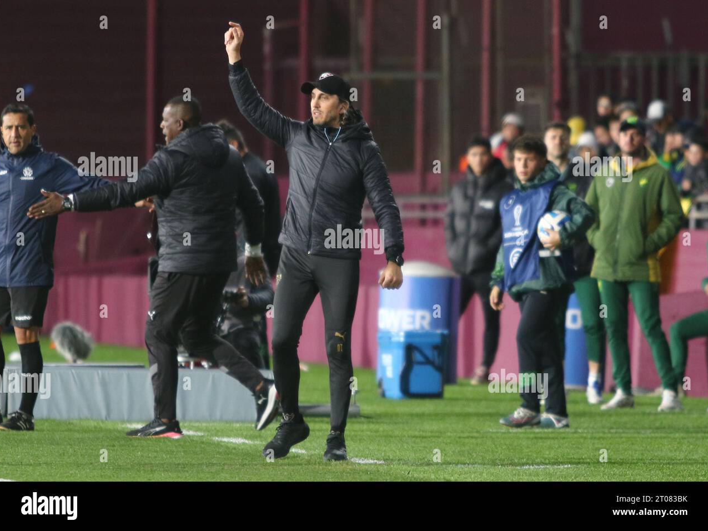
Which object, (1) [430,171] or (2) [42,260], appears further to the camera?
(1) [430,171]

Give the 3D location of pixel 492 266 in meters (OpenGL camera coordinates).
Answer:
(1.35, -0.01, -15.82)

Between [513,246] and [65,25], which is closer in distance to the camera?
[513,246]

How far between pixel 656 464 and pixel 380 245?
11.1 meters

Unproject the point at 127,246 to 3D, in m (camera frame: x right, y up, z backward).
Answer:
(-4.40, 0.37, -31.58)

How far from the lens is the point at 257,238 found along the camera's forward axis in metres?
10.3

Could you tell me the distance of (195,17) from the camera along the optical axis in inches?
1444

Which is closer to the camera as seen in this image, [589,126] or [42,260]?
[42,260]

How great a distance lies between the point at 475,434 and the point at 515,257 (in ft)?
4.38

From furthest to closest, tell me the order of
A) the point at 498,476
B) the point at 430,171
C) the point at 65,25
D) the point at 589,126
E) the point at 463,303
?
the point at 65,25 → the point at 430,171 → the point at 589,126 → the point at 463,303 → the point at 498,476

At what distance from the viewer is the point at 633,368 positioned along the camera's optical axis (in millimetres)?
14726

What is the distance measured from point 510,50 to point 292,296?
20576 mm

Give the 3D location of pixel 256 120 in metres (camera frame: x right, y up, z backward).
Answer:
(-0.55, 0.81, -9.05)

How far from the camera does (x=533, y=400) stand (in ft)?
37.1

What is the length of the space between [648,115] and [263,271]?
11522 mm

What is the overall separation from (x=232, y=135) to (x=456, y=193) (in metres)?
4.75

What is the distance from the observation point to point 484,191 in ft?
52.1

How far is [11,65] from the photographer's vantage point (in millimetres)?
35876

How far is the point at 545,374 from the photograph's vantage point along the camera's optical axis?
1137 centimetres

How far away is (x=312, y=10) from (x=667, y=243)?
54.1ft

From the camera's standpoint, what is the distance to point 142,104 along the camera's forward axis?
3606 centimetres

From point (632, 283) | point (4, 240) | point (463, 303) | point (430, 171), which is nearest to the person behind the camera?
point (4, 240)

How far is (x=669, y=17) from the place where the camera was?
95.3 feet
